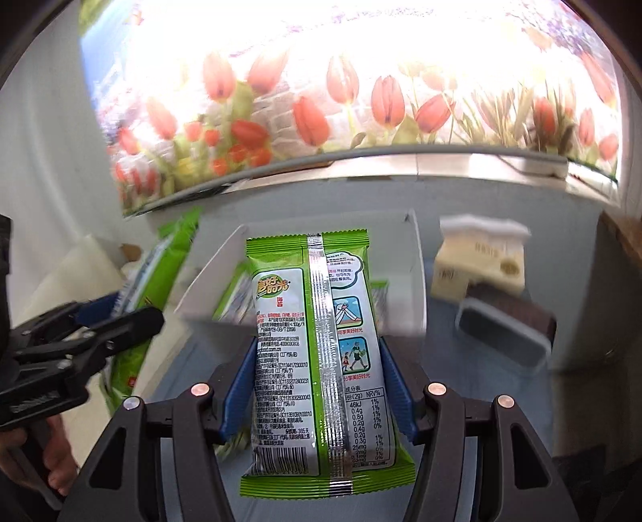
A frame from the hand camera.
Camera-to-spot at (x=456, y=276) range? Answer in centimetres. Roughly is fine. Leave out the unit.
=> 30
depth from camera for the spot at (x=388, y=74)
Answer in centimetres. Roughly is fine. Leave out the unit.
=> 29
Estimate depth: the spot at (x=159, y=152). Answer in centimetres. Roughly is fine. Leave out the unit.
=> 49
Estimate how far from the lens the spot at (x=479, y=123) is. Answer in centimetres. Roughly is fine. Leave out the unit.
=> 30
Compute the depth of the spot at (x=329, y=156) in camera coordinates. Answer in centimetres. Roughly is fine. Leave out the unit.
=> 42
